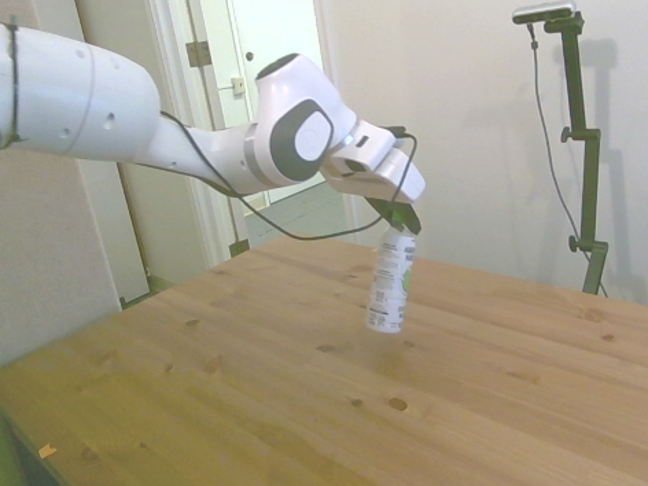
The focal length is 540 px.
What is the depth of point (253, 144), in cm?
66.7
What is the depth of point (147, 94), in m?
0.519
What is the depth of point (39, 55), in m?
0.448
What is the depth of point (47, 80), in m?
0.449
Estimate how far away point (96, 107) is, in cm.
47.9
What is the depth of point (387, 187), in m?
0.767
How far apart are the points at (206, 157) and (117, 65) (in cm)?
21.8
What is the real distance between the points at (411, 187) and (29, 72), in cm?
46.6
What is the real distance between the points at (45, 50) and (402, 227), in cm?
58.0
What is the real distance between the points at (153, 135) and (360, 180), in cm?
33.9
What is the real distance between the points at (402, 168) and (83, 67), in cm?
40.9
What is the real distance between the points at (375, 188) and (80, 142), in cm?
41.3
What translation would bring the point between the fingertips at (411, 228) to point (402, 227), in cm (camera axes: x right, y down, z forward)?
-1.3, -0.2, 0.6
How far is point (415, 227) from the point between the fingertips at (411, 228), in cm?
2.4
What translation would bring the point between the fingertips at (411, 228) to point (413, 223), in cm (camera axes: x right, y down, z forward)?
0.2, -1.2, -2.7
